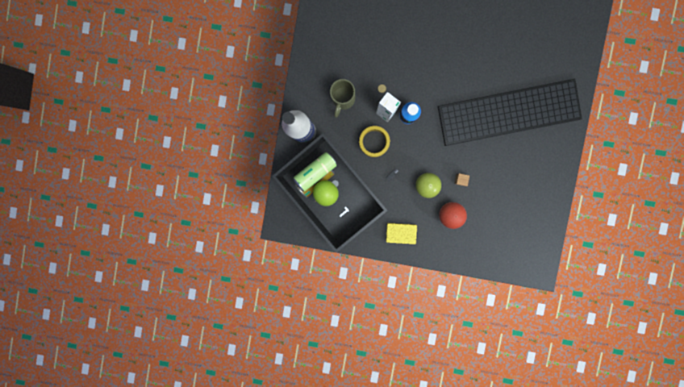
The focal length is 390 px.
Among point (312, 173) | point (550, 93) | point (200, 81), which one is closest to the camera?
point (312, 173)

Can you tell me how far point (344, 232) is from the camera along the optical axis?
1.298m

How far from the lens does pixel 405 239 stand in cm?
127.0

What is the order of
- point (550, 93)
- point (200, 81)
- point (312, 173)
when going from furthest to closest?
point (200, 81), point (550, 93), point (312, 173)

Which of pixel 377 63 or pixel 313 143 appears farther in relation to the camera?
pixel 377 63

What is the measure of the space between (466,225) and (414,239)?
17.8cm

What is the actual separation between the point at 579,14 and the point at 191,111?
1685mm

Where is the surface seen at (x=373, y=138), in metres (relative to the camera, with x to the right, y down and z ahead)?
(0.101, -0.180, 1.284)

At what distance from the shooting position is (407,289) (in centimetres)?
197.7

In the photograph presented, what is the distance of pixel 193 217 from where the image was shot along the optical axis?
2.006m

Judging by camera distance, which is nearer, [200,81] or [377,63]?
[377,63]

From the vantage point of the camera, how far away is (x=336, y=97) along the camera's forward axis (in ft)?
4.197

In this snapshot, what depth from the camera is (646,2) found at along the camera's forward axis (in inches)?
73.64

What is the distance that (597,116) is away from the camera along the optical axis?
190.2 cm

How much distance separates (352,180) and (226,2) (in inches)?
50.26

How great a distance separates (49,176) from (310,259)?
4.622 ft

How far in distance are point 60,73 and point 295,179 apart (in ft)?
5.395

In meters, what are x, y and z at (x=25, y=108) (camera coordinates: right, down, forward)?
(-1.597, -0.429, 1.988)

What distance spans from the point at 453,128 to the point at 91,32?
1.876m

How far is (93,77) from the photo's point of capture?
1997mm

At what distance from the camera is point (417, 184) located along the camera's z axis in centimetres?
123.4

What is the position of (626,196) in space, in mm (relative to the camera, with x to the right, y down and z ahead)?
(1380, 14, 1913)
